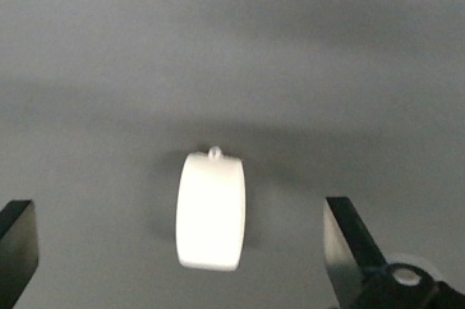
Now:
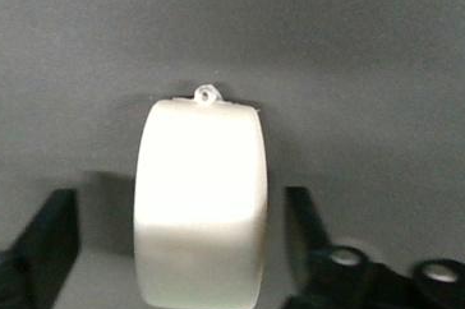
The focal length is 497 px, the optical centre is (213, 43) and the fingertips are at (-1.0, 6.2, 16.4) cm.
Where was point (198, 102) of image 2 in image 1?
[210, 159]
